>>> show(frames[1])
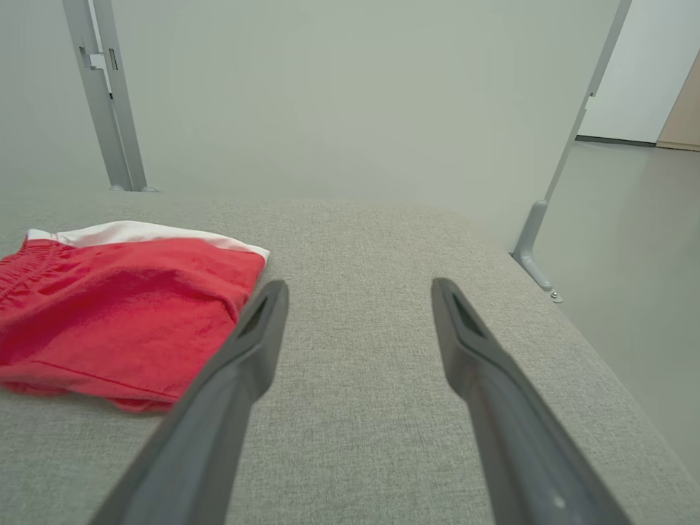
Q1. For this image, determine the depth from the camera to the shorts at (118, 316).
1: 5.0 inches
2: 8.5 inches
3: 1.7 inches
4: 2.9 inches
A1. 2: 8.5 inches

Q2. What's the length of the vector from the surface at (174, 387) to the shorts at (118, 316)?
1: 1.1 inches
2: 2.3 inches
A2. 2: 2.3 inches

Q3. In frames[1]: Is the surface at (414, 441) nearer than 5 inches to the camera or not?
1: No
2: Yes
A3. 1: No

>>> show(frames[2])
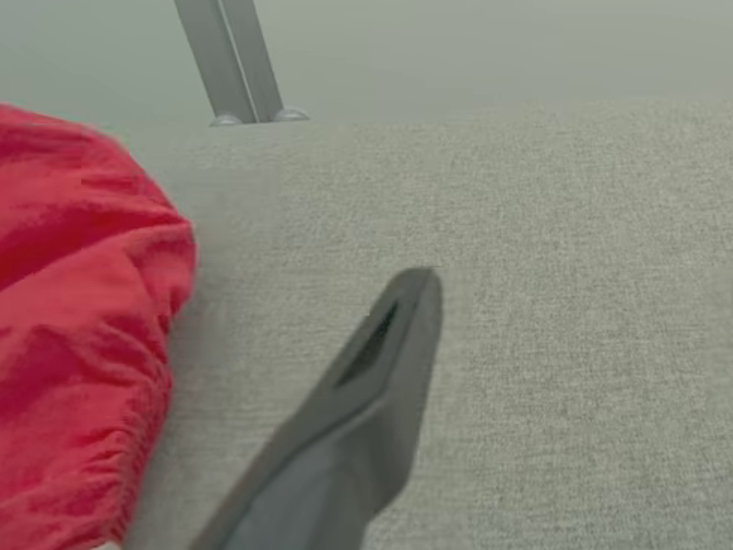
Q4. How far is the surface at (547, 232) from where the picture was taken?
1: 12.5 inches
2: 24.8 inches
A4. 1: 12.5 inches

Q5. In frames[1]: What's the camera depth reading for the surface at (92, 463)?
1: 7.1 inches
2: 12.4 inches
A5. 1: 7.1 inches

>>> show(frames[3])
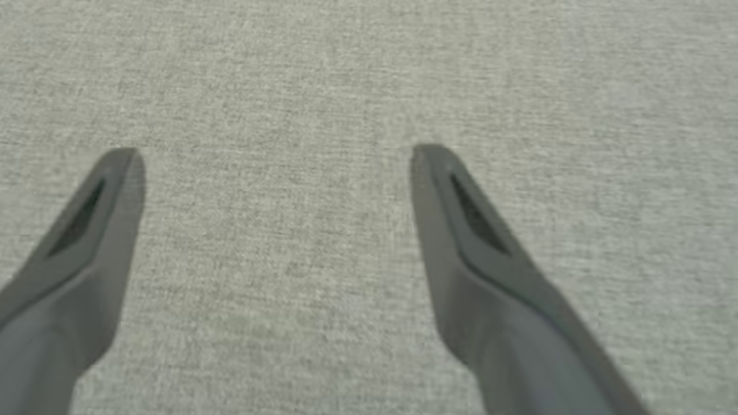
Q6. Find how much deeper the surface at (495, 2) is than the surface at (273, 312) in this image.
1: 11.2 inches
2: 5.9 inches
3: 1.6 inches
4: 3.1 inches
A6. 4: 3.1 inches

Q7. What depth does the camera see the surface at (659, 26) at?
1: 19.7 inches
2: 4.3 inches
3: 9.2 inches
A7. 3: 9.2 inches

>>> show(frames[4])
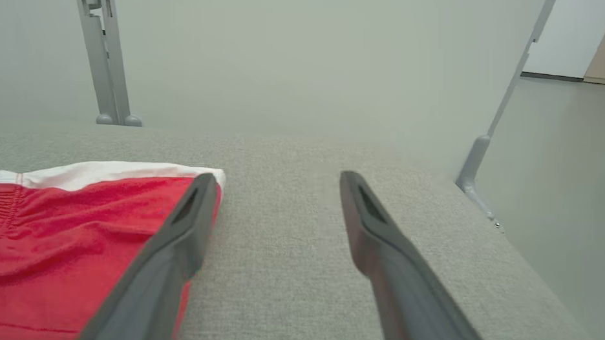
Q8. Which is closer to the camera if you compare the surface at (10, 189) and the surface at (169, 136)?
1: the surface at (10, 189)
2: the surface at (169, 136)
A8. 1: the surface at (10, 189)

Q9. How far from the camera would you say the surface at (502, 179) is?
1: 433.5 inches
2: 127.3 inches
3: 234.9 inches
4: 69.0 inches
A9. 4: 69.0 inches

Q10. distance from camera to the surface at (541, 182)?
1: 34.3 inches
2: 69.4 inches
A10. 2: 69.4 inches

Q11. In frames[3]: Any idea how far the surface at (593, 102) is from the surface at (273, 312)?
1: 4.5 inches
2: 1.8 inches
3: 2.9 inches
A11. 1: 4.5 inches

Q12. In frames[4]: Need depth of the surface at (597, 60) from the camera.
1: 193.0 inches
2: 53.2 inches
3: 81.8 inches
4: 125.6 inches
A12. 4: 125.6 inches

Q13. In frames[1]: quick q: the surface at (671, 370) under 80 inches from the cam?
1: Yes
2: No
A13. 1: Yes

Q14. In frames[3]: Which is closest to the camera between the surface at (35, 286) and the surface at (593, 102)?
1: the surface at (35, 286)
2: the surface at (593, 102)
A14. 1: the surface at (35, 286)

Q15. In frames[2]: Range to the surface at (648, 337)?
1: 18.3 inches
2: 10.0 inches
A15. 2: 10.0 inches

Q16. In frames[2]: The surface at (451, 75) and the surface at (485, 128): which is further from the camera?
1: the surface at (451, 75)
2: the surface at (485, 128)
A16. 1: the surface at (451, 75)

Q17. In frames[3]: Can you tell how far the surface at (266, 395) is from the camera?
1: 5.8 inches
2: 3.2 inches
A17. 1: 5.8 inches

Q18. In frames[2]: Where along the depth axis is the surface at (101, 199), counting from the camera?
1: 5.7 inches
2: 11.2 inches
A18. 2: 11.2 inches

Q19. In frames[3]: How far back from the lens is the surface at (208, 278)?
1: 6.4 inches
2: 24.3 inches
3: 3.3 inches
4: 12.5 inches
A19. 1: 6.4 inches

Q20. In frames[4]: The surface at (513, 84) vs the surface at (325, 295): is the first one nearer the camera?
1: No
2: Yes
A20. 1: No

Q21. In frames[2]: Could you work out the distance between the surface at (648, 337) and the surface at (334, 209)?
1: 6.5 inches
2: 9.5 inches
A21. 1: 6.5 inches

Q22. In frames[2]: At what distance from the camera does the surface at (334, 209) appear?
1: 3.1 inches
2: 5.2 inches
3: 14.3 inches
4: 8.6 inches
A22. 3: 14.3 inches

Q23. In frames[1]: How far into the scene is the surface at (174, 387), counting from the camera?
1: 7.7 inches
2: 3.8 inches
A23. 1: 7.7 inches

